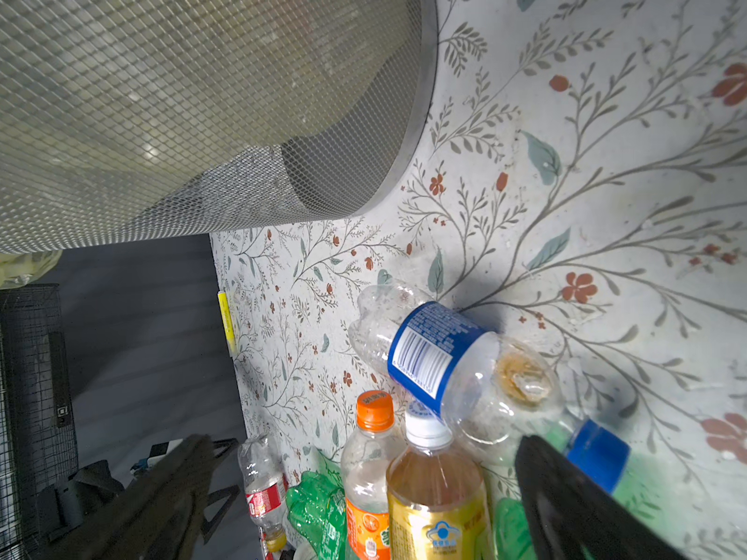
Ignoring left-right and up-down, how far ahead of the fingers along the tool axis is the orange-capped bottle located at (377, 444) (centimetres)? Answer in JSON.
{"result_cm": 10.5}
